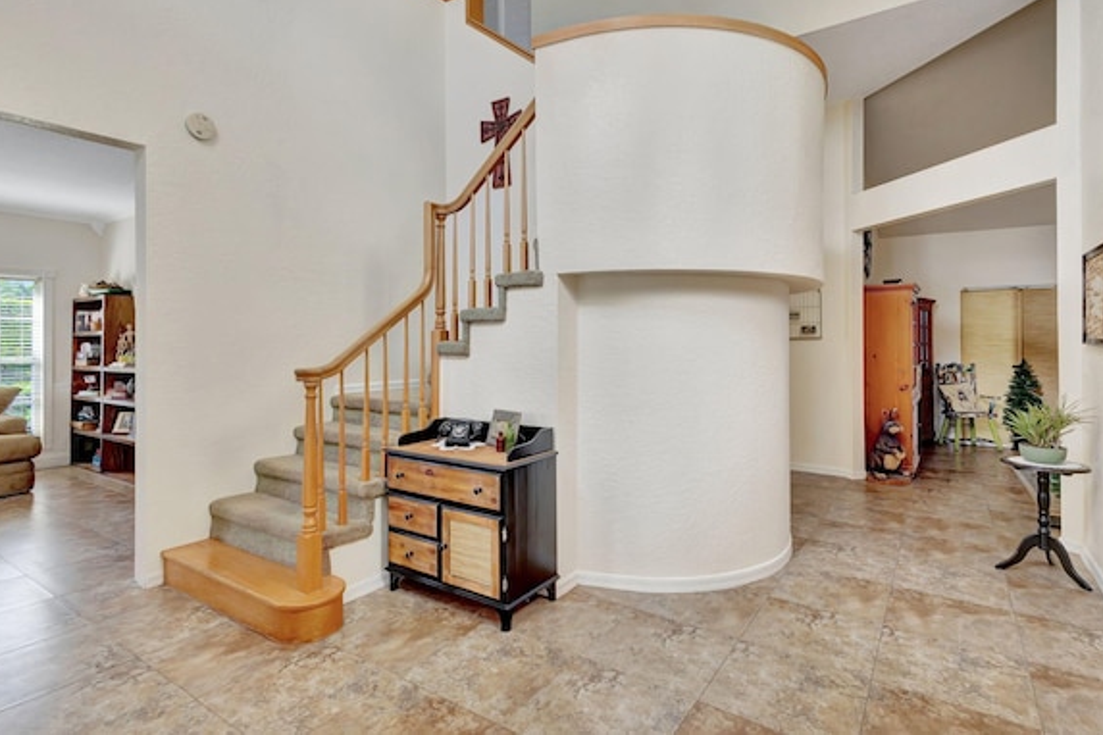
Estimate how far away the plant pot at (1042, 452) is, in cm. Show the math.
Edge pixels: (1018, 451), (1066, 457)
Physical size ~ 26.2 cm
Size in pixels = sqrt((1066 - 1018)**2 + (457 - 451)**2) = 48 px
Focal length ~ 580 px
Distance from the camera = focal length * physical size / size in pixels = 580 * 26.2 / 48 = 316.6 cm
